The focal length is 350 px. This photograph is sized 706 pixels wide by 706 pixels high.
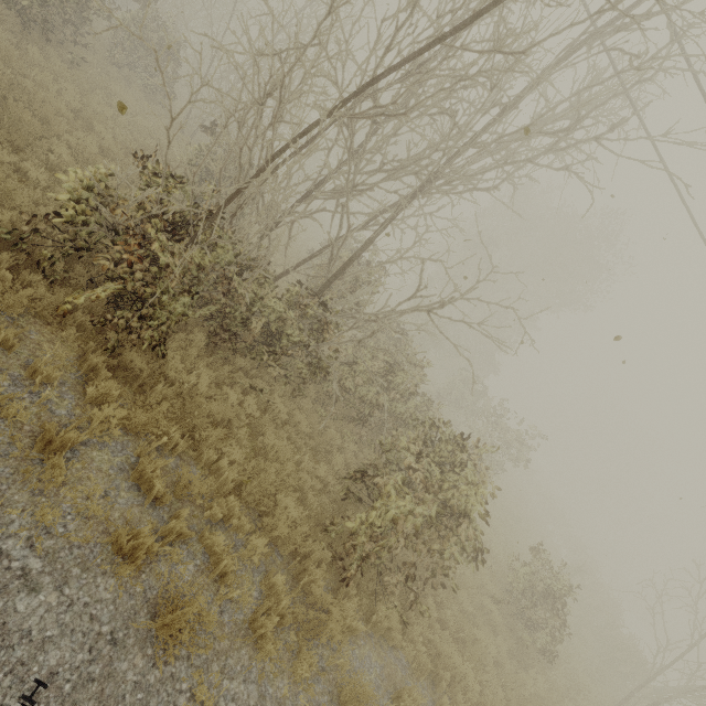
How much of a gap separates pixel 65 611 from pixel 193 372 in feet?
12.0

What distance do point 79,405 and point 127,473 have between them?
3.53 ft

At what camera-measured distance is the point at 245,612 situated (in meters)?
4.45

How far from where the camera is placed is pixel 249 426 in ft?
23.5

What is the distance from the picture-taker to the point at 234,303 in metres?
7.43

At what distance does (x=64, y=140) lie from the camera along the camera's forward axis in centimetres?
802

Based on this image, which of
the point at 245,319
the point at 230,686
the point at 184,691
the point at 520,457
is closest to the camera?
the point at 184,691

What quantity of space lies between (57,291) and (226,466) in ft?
12.0

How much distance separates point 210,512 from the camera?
484 centimetres

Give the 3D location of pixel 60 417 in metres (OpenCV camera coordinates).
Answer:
(-3.50, 0.77, 4.22)

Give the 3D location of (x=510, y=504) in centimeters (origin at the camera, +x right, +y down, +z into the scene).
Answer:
(917, 885, 2059)

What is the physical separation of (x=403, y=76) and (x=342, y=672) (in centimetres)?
913

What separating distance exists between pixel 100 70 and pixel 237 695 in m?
18.7

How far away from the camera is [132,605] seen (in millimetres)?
3619

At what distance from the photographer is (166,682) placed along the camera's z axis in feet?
11.3

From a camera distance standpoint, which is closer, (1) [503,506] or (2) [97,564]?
(2) [97,564]

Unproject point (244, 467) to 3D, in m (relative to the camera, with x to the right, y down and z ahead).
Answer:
(-1.87, 1.97, 6.08)

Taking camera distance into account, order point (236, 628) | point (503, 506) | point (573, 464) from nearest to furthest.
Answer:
point (236, 628) → point (503, 506) → point (573, 464)

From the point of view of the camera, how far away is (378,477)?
6504 millimetres

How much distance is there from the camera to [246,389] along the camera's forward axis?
7738 mm

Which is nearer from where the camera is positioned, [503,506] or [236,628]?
[236,628]

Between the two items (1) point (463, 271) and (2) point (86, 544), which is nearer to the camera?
(2) point (86, 544)

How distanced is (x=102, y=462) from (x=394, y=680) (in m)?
5.65
